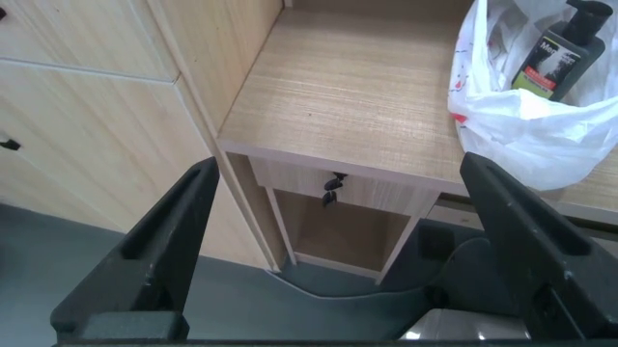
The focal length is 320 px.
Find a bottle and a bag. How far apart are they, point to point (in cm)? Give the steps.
Bottle: at (567, 49), depth ≈ 36.5 cm
Bag: at (547, 139), depth ≈ 29.7 cm
Gap across the image ≈ 13.6 cm
Depth gap = 36.5 - 29.7 = 6.8 cm
Straight-line distance = √(gap across the image² + depth gap²) = √(13.6² + 6.8²) = 15.2 cm
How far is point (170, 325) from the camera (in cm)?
6.5
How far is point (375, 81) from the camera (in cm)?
47.2
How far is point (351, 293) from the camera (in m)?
0.97
